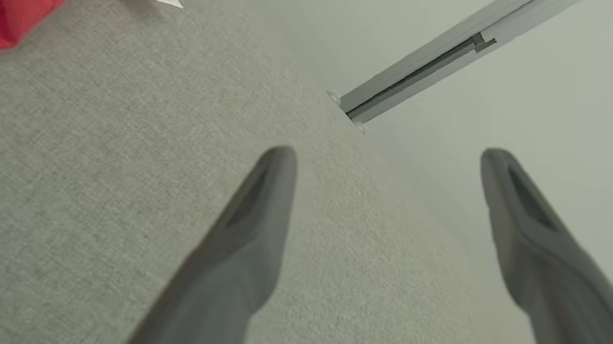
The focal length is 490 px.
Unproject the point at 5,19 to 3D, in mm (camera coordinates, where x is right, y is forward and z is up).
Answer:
(-125, 224, 65)

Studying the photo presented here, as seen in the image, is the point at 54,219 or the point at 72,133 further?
the point at 72,133

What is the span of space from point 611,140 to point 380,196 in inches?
21.05

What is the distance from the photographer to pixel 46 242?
0.213 metres

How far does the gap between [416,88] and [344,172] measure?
0.407 meters

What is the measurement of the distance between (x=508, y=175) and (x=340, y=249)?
269mm

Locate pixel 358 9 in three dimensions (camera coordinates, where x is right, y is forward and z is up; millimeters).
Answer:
(76, 706, 239)

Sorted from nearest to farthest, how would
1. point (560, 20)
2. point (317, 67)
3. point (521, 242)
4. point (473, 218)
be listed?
1. point (521, 242)
2. point (560, 20)
3. point (317, 67)
4. point (473, 218)

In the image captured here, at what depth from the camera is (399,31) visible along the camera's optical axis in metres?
0.713

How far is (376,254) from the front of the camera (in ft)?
1.280

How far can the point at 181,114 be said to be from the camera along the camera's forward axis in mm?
297

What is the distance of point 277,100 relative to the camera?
39.0cm

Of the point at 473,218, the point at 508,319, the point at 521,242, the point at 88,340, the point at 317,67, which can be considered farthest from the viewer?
the point at 473,218

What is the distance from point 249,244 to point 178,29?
0.285 metres

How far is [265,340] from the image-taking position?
10.56 inches

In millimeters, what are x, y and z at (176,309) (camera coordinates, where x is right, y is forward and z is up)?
(-17, 74, -19)

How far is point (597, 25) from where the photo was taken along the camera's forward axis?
2.116 feet

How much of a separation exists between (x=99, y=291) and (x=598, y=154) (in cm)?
79.6

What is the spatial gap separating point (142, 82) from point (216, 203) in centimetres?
7.8

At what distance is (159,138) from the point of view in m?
0.278

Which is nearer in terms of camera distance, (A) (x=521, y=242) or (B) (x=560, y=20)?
(A) (x=521, y=242)

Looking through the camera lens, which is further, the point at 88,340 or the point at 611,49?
the point at 611,49

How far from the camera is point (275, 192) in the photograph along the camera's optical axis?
9.4 centimetres
